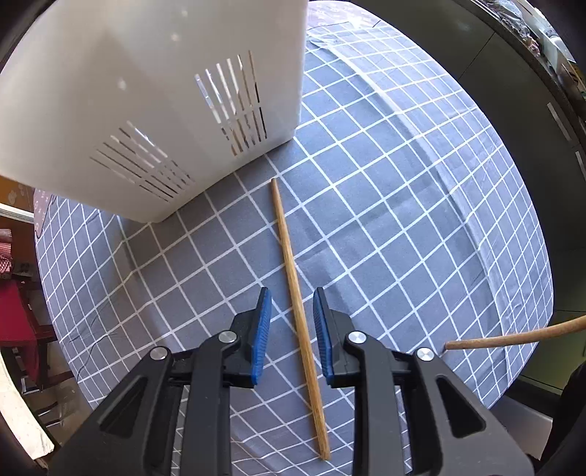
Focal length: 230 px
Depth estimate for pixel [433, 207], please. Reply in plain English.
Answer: Its depth is about 6.0 inches.
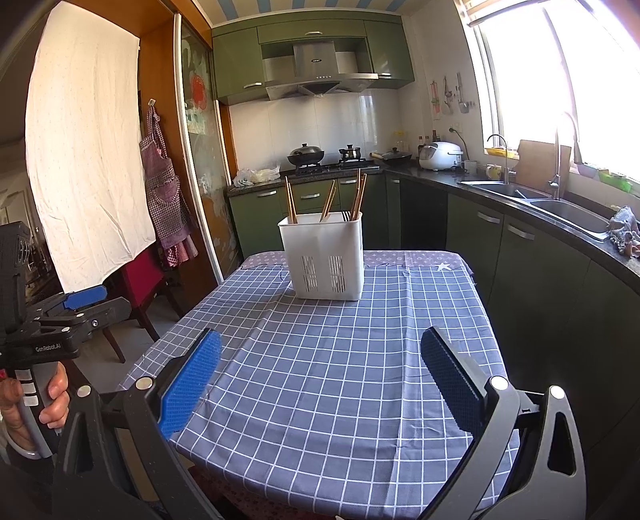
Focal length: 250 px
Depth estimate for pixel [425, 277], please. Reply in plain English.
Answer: Its depth is about 19.6 inches.
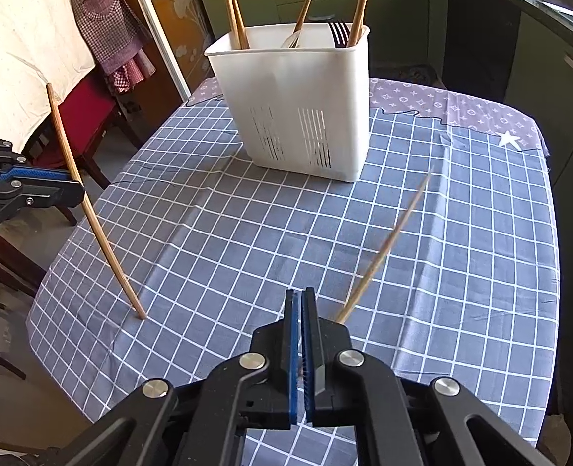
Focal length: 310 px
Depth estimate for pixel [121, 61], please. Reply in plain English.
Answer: Its depth is about 40.3 inches.
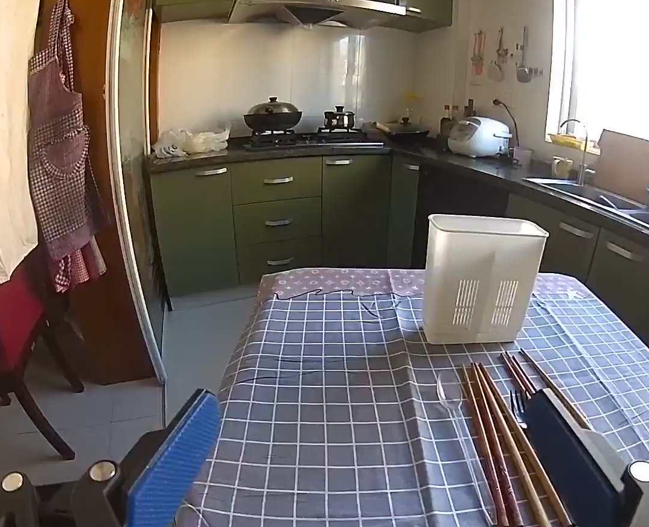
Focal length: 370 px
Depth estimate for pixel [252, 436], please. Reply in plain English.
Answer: Its depth is about 12.9 inches.
